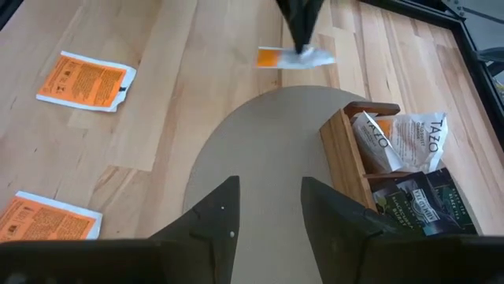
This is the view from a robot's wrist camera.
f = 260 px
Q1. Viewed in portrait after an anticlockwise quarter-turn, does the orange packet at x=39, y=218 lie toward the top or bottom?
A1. bottom

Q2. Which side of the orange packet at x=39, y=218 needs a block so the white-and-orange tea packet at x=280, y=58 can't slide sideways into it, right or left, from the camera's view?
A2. right

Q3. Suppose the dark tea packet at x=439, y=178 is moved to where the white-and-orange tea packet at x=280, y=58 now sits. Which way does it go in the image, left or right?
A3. left

